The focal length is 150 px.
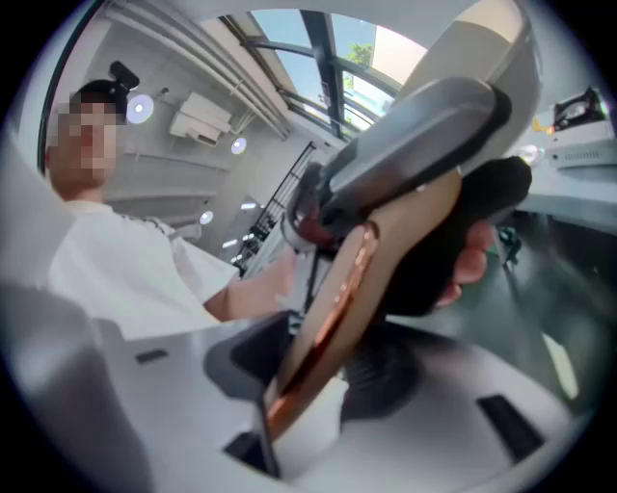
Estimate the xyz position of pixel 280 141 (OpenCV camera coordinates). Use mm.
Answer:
(-1212, -4029, 5020)

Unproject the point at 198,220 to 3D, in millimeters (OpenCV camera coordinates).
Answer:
(-5485, -1083, 6000)

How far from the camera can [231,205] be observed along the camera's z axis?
241.50 inches

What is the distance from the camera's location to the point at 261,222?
611.4cm

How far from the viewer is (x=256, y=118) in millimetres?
4212

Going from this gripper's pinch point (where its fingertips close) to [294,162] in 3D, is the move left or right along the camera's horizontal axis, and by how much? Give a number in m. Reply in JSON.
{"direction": "left", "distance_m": 0.605}

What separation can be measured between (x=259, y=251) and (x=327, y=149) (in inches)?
193.70

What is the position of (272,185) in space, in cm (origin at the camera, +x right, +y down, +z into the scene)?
(-153.8, -229.4, 551.7)

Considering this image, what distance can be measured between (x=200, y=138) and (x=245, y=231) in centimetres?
439.1

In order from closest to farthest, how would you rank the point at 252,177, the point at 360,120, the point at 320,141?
the point at 360,120 < the point at 320,141 < the point at 252,177

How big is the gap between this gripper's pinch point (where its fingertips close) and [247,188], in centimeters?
673.6

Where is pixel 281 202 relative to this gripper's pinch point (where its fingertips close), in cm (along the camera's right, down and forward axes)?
(-113.7, -164.0, 552.9)

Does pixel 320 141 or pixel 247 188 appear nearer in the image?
pixel 320 141

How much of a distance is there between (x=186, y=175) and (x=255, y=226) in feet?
11.350

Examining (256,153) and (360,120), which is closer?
(360,120)

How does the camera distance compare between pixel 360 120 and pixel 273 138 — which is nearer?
pixel 360 120

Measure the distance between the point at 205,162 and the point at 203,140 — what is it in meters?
2.280

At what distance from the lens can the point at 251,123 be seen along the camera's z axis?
4227 millimetres

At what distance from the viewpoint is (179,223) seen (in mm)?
5004

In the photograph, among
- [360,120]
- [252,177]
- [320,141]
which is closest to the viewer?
[360,120]

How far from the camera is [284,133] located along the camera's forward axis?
4717 millimetres

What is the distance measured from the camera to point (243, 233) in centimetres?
635.5

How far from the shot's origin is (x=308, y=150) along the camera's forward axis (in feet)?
15.979

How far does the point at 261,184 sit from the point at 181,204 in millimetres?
3447

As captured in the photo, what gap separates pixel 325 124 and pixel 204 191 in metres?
5.473

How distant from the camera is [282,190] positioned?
18.022 feet
